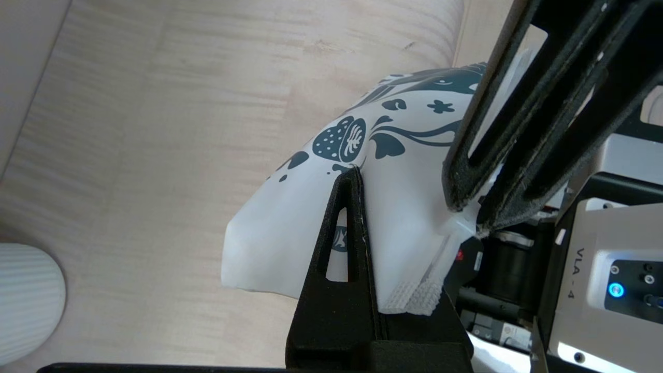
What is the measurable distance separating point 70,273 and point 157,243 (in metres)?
0.076

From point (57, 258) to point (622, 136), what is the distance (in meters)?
0.611

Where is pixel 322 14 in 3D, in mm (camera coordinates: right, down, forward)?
(-7, -155, 294)

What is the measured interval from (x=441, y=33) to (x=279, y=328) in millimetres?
277

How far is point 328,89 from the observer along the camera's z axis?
11.19 inches

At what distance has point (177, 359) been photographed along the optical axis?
25.6cm

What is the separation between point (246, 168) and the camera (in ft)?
0.914

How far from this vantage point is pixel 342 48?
0.947ft

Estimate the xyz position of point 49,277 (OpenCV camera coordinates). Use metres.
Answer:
(-0.217, 0.066, 0.257)

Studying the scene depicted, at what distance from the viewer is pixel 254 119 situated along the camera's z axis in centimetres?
28.5

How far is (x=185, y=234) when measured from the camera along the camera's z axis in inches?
10.76

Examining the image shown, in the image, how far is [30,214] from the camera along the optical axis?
11.13 inches

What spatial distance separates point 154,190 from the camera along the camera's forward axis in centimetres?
28.1

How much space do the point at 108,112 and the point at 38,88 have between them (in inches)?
2.84

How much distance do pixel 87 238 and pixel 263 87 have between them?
19.2 centimetres

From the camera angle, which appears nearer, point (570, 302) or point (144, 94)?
point (144, 94)

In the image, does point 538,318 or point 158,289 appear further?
point 538,318

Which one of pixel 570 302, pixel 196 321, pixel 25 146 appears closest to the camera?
pixel 196 321

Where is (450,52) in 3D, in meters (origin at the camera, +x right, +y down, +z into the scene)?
(0.104, -0.121, 0.290)

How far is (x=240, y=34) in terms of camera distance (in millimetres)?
296

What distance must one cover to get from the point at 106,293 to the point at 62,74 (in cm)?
20.0

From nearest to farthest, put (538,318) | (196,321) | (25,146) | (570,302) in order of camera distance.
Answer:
(196,321) < (25,146) < (570,302) < (538,318)

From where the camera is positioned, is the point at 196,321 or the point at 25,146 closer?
the point at 196,321
